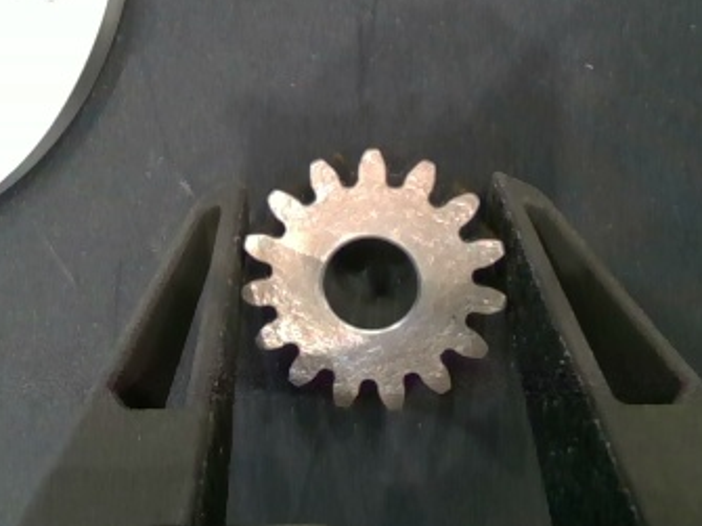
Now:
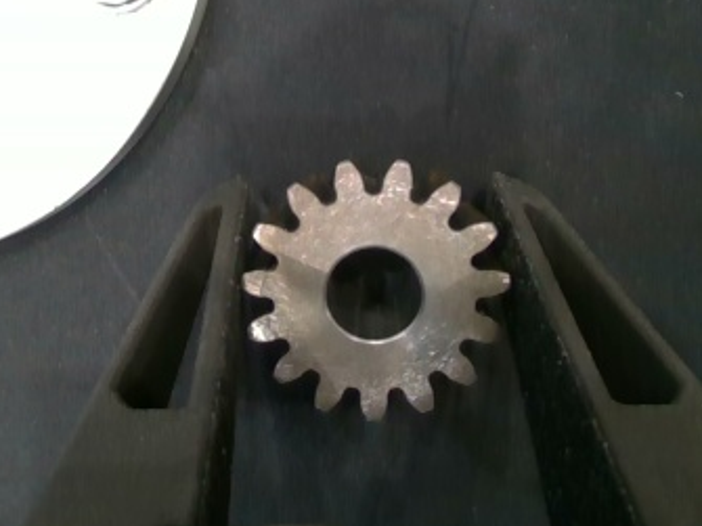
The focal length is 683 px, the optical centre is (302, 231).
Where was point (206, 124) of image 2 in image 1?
[130, 109]
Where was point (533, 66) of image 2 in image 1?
[441, 42]
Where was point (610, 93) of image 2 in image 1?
[519, 66]
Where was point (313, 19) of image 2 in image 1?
[227, 4]
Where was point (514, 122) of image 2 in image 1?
[425, 98]
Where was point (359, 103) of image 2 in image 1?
[274, 84]
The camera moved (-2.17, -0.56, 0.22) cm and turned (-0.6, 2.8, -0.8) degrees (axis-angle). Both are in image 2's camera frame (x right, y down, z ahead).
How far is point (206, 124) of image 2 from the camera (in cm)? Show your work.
In image 1: (130, 109)
Lens distortion: small
Without the rotation = (130, 109) rotated by (0.6, -2.8, 0.8) degrees = (95, 97)
Parallax in x = 95 − 206 = -111 px
Pixels from centre = 95 − 302 = -207 px
Depth = (focal length × move right − pixels from centre × move ahead) ÷ parallax = (683 × (-2.17) − (-207) × 0.22) ÷ (-111) = (-1482.11 − (-45.54)) ÷ (-111) = -1436.57 ÷ (-111) = 12.9 cm
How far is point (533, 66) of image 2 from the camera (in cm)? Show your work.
In image 1: (441, 42)
Lens distortion: small
Without the rotation = (441, 42) rotated by (0.6, -2.8, 0.8) degrees = (410, 38)
Parallax in x = 410 − 533 = -123 px
Pixels from centre = 410 − 302 = 108 px
Depth = (focal length × move right − pixels from centre × move ahead) ÷ parallax = (683 × (-2.17) − 108 × 0.22) ÷ (-123) = (-1482.11 − 23.76) ÷ (-123) = -1505.87 ÷ (-123) = 12.2 cm
